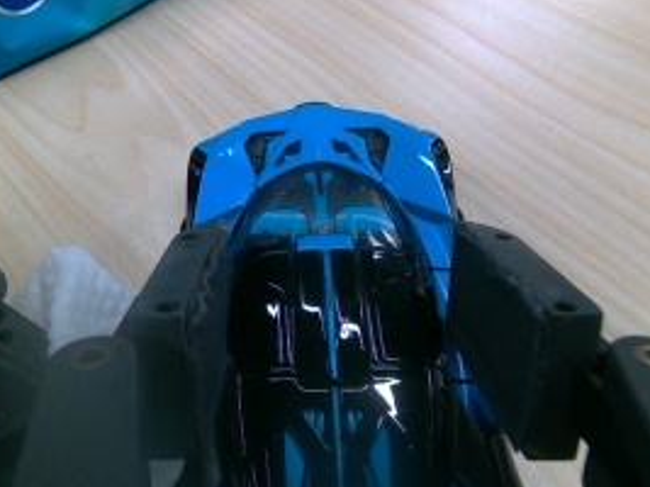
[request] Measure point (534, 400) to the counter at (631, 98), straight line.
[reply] 144 mm.
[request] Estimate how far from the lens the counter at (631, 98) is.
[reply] 177 mm.
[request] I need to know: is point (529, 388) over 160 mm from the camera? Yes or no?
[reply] No.
